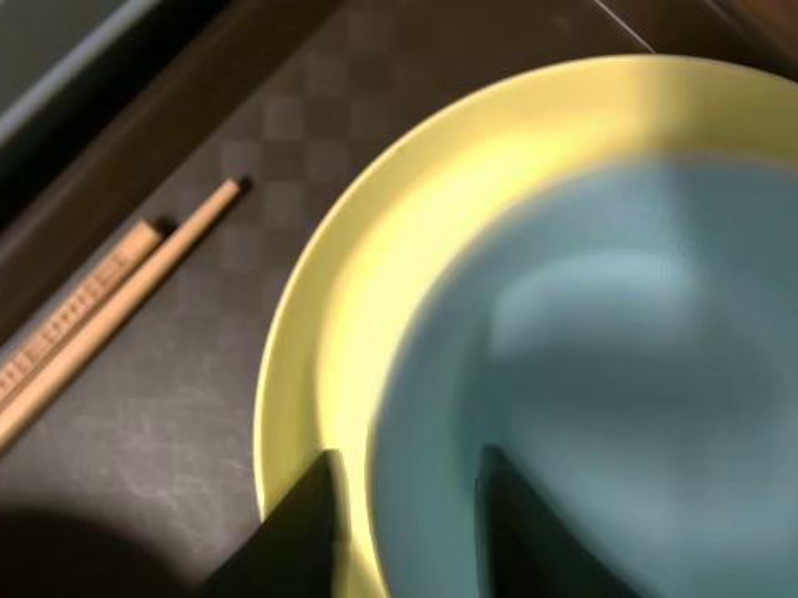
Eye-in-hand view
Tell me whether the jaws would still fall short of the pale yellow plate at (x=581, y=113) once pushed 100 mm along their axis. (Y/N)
N.

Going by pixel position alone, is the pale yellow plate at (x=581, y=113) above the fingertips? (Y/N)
Y.

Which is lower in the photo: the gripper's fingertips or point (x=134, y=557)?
Point (x=134, y=557).

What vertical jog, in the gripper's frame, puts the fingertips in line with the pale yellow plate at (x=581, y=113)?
Up by 57 mm.

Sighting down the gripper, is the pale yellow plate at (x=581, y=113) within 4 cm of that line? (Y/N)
N.

